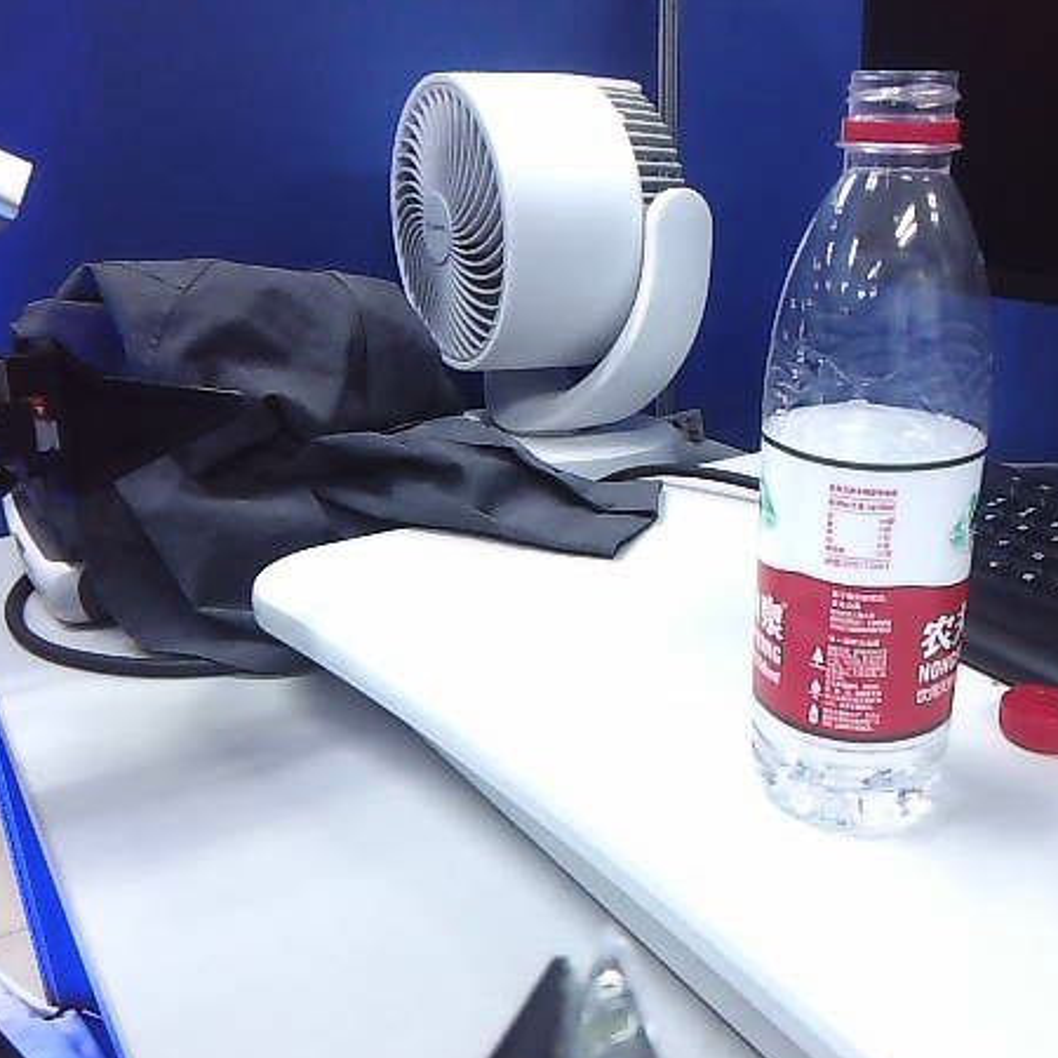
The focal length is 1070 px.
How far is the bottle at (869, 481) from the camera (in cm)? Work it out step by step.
Physical size ≈ 22.3 cm
Opposite edges: (843, 828), (902, 71)
Apparent size = √((902 − 843)² + (828 − 71)²) = 759 px
Distance from the camera = focal length × physical size ÷ apparent size = 1070 × 22.3 ÷ 759 = 31.4 cm
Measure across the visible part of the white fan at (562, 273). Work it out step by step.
Physical size ≈ 23.3 cm
Opposite edges: (400, 273), (708, 273)
Apparent size = 708 − 400 = 308 px
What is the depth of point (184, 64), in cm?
71.3
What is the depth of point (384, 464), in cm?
59.5
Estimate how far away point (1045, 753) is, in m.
0.393
